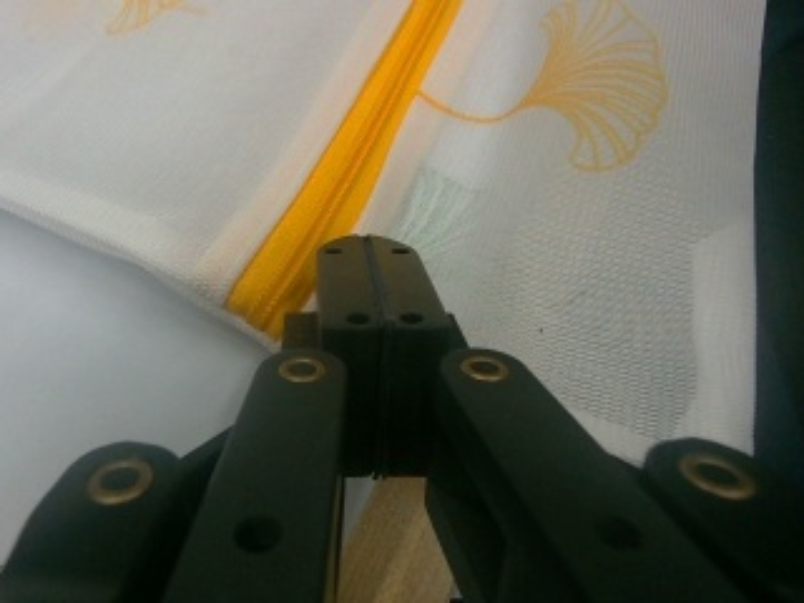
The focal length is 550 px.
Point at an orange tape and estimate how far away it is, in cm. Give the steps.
Location: (360, 152)
Edges: (328, 146), (377, 176)
Apparent size = sqrt((377 - 328)**2 + (176 - 146)**2) = 57 px
Actual size ~ 1.3 cm
Distance from the camera = focal length * actual size / apparent size = 550 * 1.3 / 57 = 12.5 cm
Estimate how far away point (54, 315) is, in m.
0.11
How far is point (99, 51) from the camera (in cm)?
13.9
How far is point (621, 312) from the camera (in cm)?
11.8
